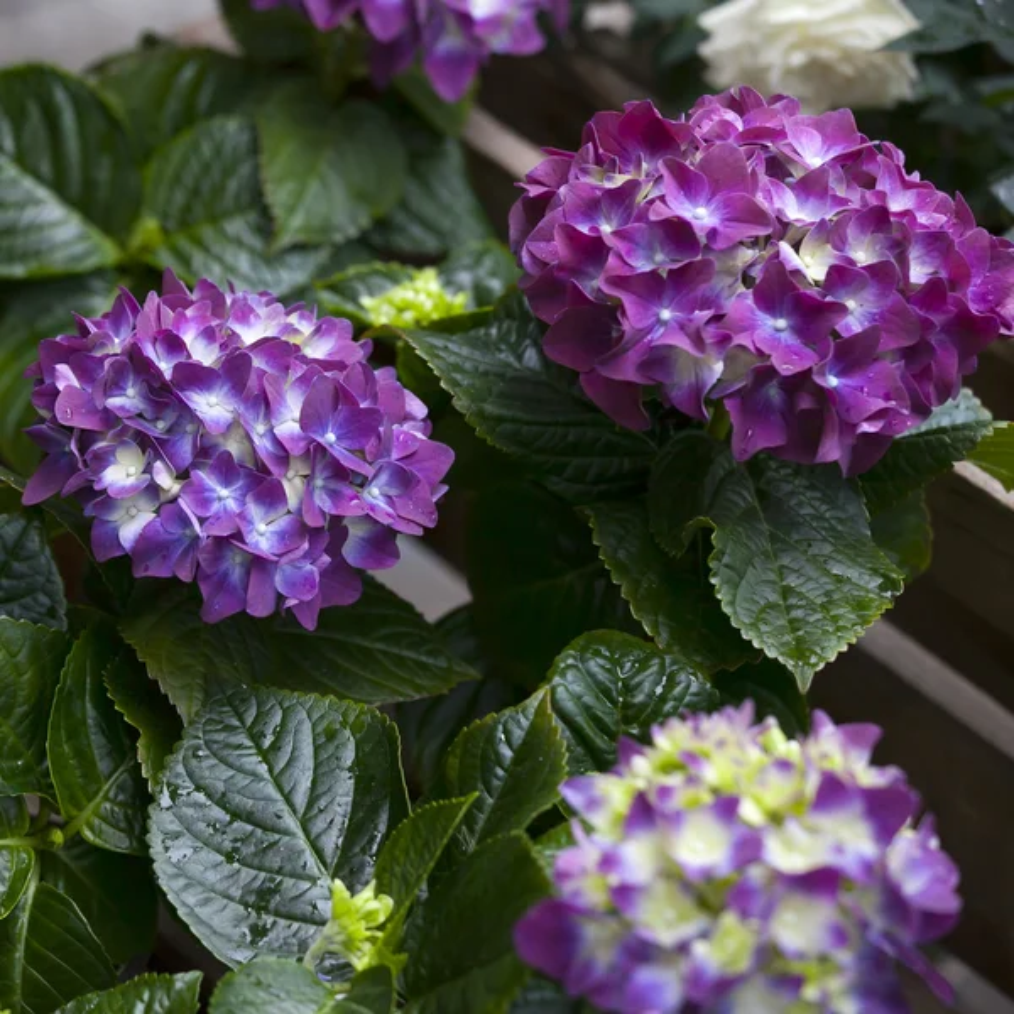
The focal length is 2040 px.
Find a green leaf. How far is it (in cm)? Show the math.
Location: (294, 653)
Opposite edges: (125, 636), (474, 673)
Size in pixels = sqrt((474 - 125)^2 + (673 - 636)^2) = 351 px
Physical size ≈ 11.9 cm
Depth = focal length * physical size / size in pixels = 2040 * 11.9 / 351 = 69.2 cm
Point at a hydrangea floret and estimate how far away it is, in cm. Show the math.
Location: (234, 448)
Opposite edges: (31, 374), (433, 519)
Size in pixels = sqrt((433 - 31)^2 + (519 - 374)^2) = 427 px
Physical size ≈ 13.5 cm
Depth = focal length * physical size / size in pixels = 2040 * 13.5 / 427 = 64.5 cm
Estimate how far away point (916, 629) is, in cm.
86.8
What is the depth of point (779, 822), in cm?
51.0
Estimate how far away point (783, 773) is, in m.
0.512
